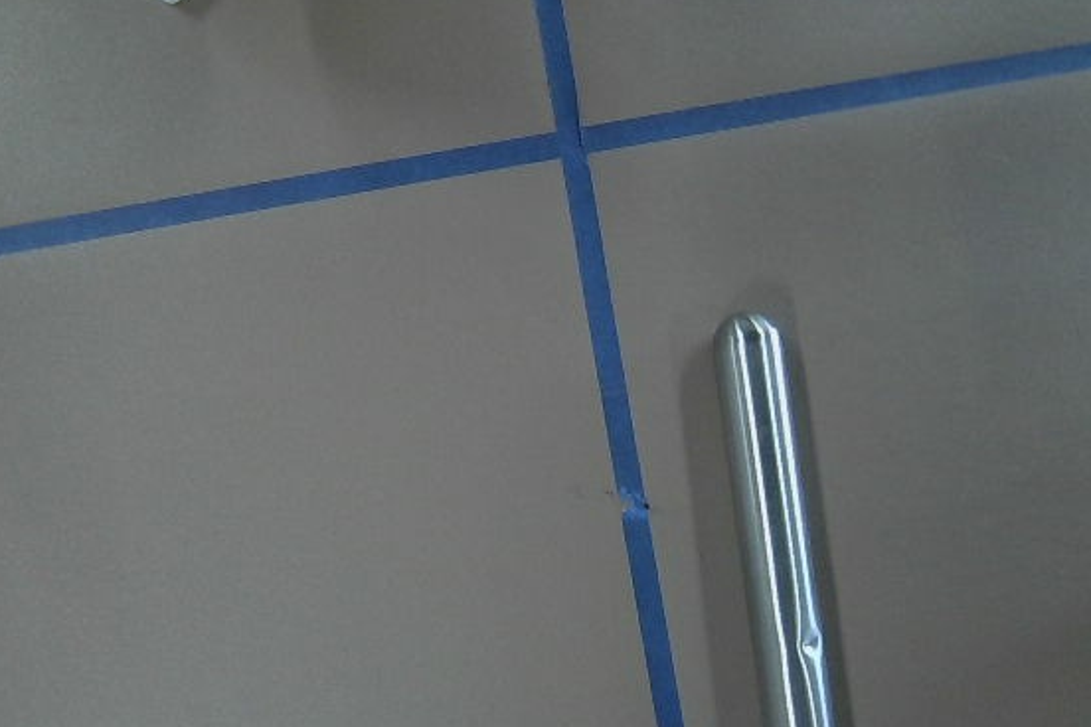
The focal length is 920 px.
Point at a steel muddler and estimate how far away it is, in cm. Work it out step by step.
Location: (789, 619)
Opposite edges: (749, 613), (825, 605)
Apparent span = sqrt((825 - 749)**2 + (613 - 605)**2) = 76 px
True span ~ 2.7 cm
Depth = focal length * true span / apparent span = 920 * 2.7 / 76 = 32.7 cm
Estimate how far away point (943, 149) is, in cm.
34.1
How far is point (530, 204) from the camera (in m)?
0.342
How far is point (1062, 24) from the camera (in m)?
0.340
